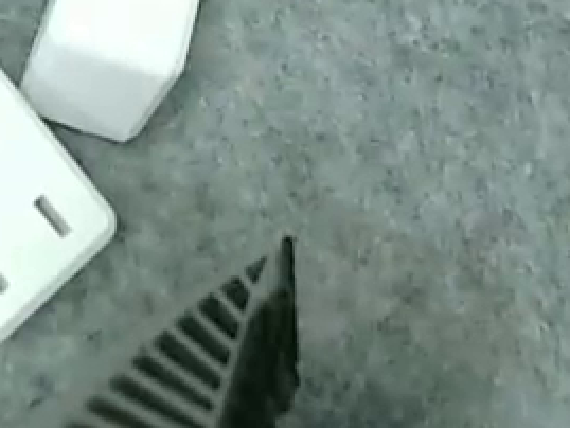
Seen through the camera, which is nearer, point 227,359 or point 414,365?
point 227,359

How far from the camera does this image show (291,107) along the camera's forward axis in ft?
0.652

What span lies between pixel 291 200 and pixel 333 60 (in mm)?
35

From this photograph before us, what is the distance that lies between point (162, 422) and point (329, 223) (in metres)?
0.108

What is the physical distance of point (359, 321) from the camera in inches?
7.73

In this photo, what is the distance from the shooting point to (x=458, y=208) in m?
0.216

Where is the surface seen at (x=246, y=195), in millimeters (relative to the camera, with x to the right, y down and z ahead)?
(-7, -4, 189)

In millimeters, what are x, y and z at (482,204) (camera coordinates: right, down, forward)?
(46, -2, 220)

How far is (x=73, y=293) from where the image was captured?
0.555 feet

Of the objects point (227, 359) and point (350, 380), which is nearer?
point (227, 359)

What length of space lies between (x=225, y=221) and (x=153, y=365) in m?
0.086

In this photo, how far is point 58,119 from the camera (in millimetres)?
167

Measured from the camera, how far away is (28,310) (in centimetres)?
14.7

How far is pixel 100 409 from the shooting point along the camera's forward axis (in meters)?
0.095

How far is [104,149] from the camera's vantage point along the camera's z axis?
177mm

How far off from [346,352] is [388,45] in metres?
0.070

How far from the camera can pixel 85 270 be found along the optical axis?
6.73 inches

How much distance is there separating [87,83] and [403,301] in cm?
8.5

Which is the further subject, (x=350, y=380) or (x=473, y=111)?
(x=473, y=111)

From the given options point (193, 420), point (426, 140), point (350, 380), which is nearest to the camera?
point (193, 420)

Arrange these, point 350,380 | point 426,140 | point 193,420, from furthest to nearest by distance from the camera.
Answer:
point 426,140 → point 350,380 → point 193,420

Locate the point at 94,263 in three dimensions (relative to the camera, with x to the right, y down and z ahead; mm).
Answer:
(-33, 8, 172)
